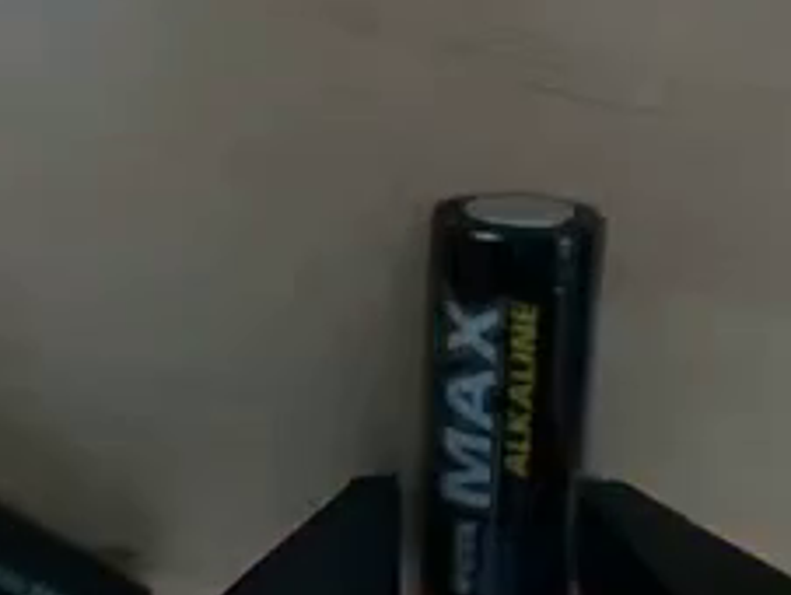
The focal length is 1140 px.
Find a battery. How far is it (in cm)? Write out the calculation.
Pixel: (512, 239)
Endpoints: (425, 467), (576, 473)
Span in the image = √((576 − 425)² + (473 − 467)²) = 151 px
Actual span ≈ 1.2 cm
Distance from the camera = focal length × actual span ÷ span in the image = 1140 × 1.2 ÷ 151 = 9.1 cm
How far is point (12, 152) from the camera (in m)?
0.093
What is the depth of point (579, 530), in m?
0.099
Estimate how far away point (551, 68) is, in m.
0.092
